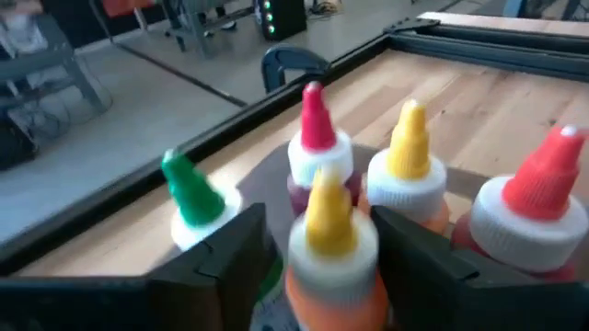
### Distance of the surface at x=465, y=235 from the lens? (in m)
Around 0.099 meters

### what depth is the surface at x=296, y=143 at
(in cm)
Around 13.0 centimeters

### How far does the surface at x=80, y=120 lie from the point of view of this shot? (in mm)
Around 2452 millimeters

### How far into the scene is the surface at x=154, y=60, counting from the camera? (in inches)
Around 134.4 inches

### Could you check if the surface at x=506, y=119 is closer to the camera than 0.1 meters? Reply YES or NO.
NO

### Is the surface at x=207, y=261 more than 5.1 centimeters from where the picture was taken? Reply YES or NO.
YES

